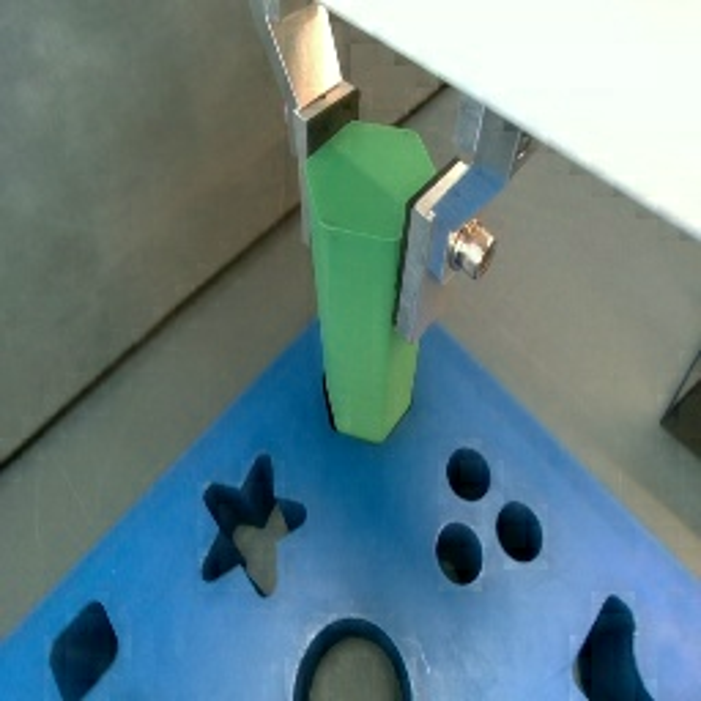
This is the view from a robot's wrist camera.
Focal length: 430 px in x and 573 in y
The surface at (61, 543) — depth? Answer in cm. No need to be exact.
Around 23 centimetres.

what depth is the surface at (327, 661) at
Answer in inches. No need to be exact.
Around 8 inches.

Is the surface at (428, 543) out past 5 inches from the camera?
Yes.

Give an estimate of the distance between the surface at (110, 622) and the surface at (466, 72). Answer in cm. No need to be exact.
Around 21 centimetres.

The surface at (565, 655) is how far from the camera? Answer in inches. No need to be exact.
Around 6 inches.

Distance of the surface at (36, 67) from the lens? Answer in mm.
Around 239 millimetres.

